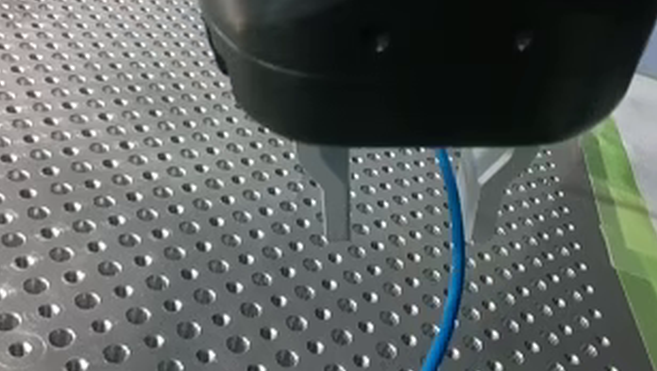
Operator: depth from camera for the perforated metal table located at (58, 192)
Give it in cm. A rough figure will do.
Robot: 31 cm
Operator: Tell me the distance from the viewpoint to the surface at (530, 316). Give it in cm. A rough figure will do.
Robot: 32 cm
Operator: Please determine whether the surface at (65, 18) is closer to the camera than the surface at (538, 295).
Robot: nope
Operator: Now find how far the perforated metal table located at (58, 192) is from the surface at (538, 295). Give it in cm. A rough figure will do.
Robot: 24 cm
Operator: which one closer to camera, the surface at (178, 286) or the surface at (118, 143)?
Robot: the surface at (178, 286)
Operator: What's the range from the camera to the surface at (103, 37)? Give it in cm. A rough figure will do.
Robot: 44 cm
Operator: Can you tell how far the surface at (284, 154) is from the camera? Give it in cm. A rough figure will do.
Robot: 38 cm
Operator: Tell me the distance between the surface at (284, 154) and the surface at (103, 37). Give it in cm. A rough figure will do.
Robot: 16 cm
